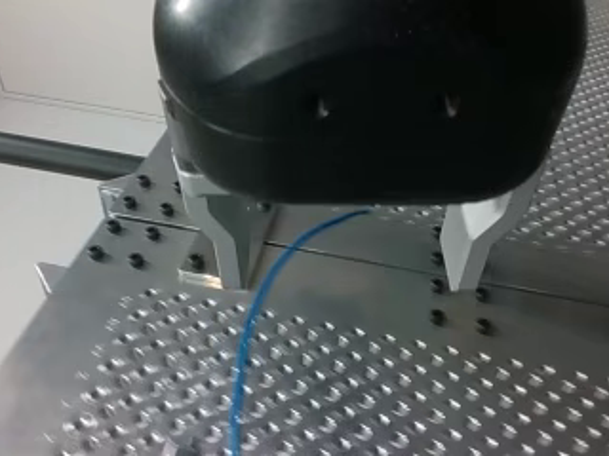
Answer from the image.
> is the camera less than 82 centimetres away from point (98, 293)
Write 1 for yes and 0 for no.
1
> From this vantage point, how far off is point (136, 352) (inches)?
13.8 inches
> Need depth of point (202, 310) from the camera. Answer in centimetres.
37.8 centimetres
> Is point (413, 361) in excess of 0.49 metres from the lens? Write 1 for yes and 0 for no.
0
